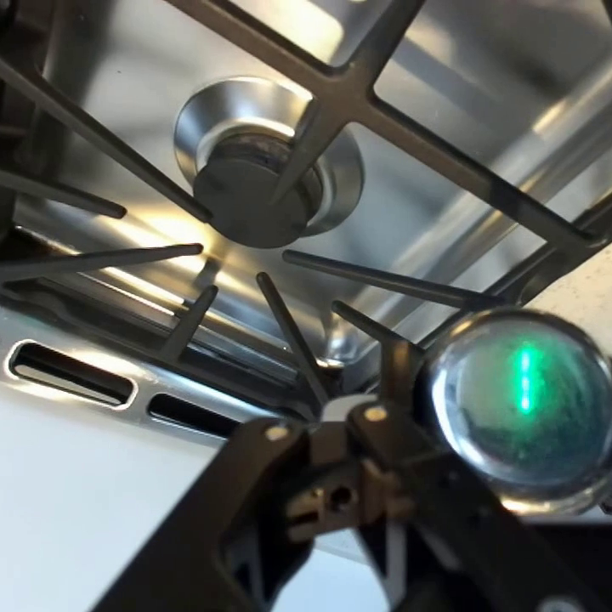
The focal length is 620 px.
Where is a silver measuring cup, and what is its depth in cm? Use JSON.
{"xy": [497, 426], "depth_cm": 15.2}
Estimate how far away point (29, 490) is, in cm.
43.2
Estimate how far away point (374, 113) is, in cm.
26.4
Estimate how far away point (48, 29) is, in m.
0.28
